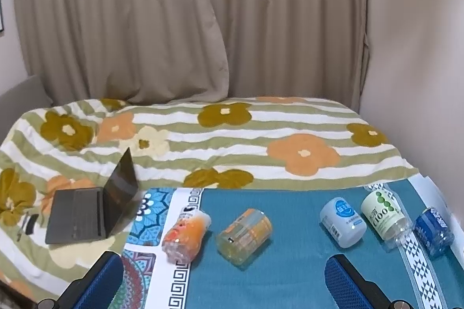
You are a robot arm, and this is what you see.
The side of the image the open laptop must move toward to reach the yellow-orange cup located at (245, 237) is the right.
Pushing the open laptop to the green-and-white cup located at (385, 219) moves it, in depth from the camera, closer
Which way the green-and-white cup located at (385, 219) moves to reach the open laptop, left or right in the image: left.
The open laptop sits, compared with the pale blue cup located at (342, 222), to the left in the photo.
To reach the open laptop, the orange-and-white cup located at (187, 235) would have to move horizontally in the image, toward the left.
